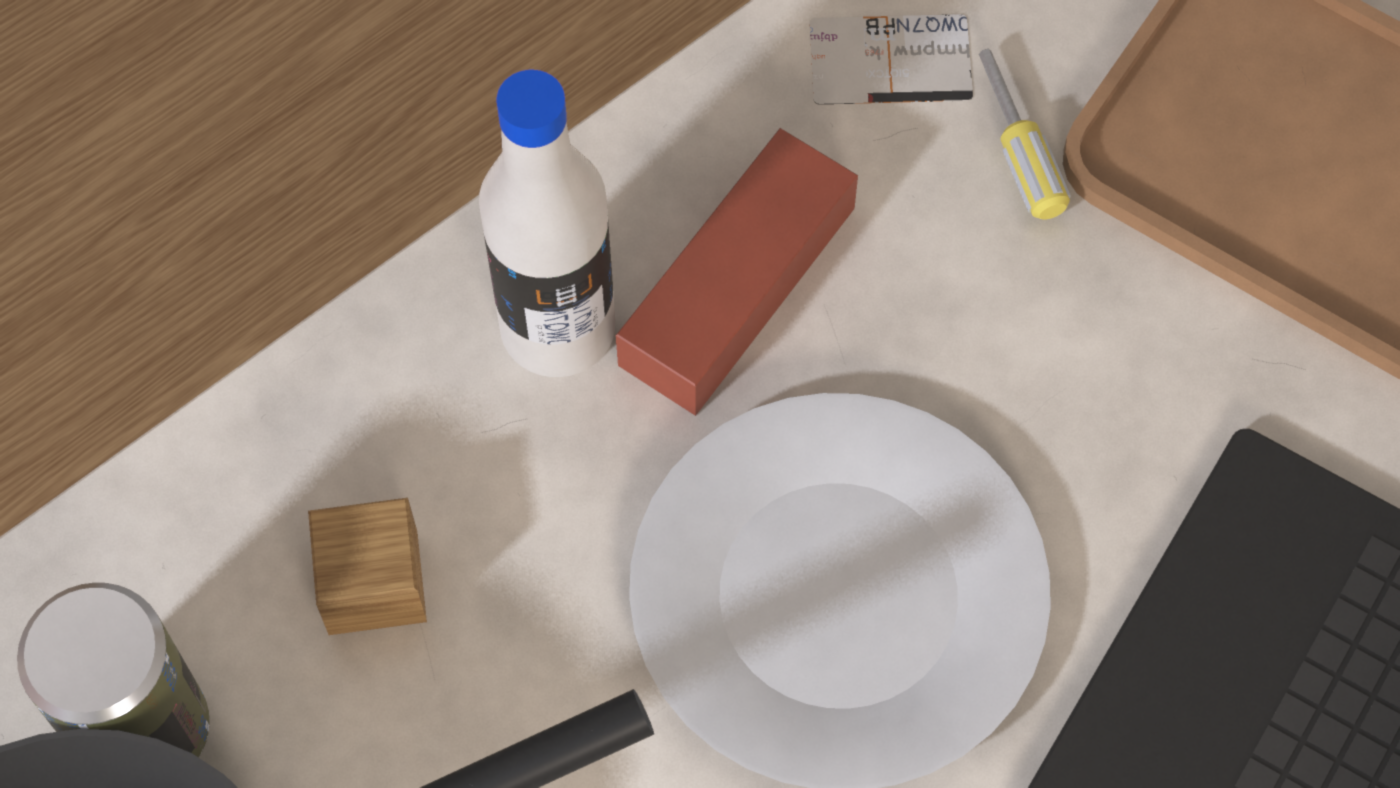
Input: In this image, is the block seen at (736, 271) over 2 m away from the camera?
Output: no
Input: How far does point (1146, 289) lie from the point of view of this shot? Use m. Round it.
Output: 1.4 m
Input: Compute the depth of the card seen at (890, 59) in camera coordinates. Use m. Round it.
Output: 1.4 m
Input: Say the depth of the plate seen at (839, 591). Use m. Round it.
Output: 1.3 m
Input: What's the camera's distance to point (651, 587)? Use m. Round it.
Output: 1.3 m
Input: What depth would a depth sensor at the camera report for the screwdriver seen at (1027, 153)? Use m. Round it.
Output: 1.4 m
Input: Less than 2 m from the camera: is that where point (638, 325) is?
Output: yes
